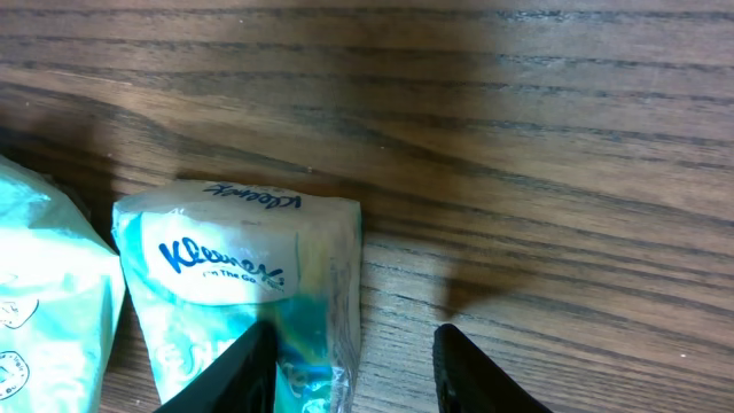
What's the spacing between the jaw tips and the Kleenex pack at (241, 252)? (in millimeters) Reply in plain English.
It measures 39 mm.
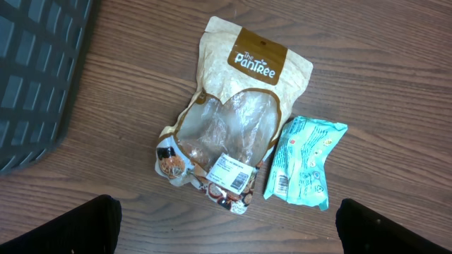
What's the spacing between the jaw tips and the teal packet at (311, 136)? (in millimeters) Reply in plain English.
It measures 219 mm.
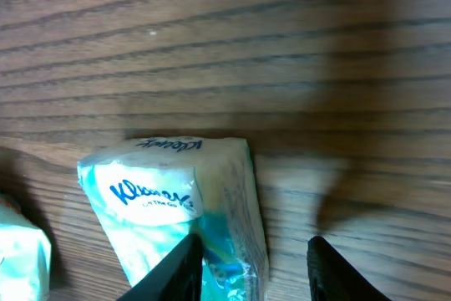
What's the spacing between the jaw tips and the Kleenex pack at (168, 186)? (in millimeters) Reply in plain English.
It measures 39 mm.
